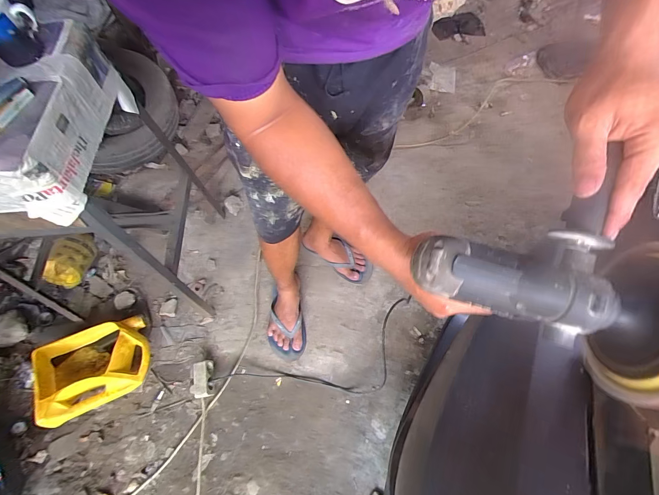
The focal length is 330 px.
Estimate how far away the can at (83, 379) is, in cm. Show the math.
Edge pixels: (32, 394), (150, 346)
Real size: about 38.6 cm
Apparent size = sqrt((150 - 32)^2 + (394 - 346)^2) = 127 px
Depth = focal length * real size / apparent size = 330 * 38.6 / 127 = 100.3 cm
